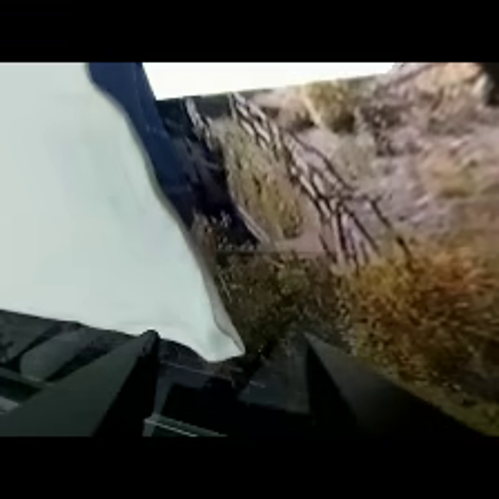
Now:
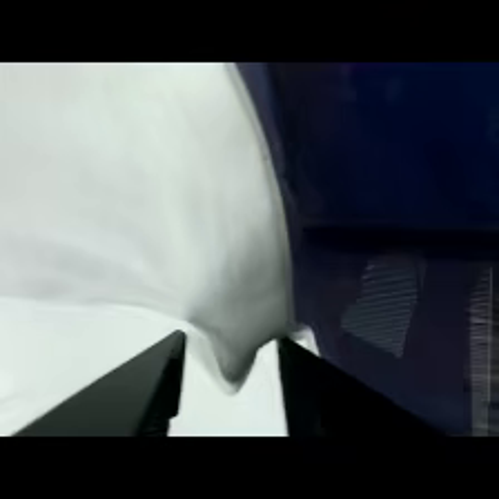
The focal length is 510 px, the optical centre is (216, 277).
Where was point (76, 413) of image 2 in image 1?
on the gripper
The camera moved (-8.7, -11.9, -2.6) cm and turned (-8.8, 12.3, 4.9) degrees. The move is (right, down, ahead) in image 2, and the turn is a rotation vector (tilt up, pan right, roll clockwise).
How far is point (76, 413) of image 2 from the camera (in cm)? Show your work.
Match in image 1: it moves with the camera, so can't triangulate
Estimated depth ~ 14.6 cm
